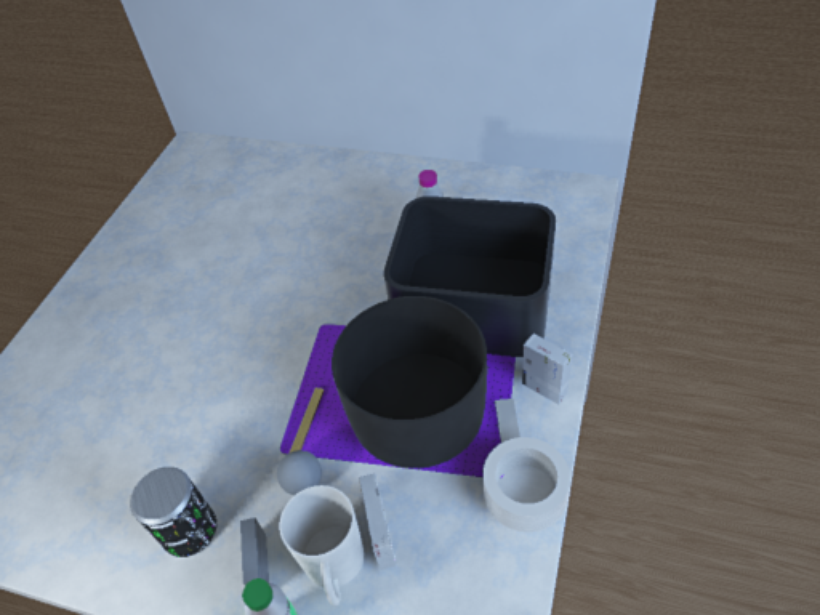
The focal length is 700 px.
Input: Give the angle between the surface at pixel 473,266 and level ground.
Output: about 0°
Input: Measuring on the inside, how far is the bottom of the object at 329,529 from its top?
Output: about 103 millimeters
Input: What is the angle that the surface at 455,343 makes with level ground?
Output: about 87°
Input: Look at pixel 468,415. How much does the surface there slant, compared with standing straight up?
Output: about 2°
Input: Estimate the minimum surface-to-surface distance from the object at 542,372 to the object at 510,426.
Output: about 32 millimeters
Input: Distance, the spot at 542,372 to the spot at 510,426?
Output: about 87 millimeters
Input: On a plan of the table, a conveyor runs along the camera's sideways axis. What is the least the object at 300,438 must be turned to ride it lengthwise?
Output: about 76°
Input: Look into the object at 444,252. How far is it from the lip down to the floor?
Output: about 120 millimeters
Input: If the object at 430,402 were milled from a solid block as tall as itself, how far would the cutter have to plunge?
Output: about 123 millimeters
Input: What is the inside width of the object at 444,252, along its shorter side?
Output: about 184 millimeters
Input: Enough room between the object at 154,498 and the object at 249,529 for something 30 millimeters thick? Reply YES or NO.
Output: YES
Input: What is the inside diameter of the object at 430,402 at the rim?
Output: about 195 millimeters
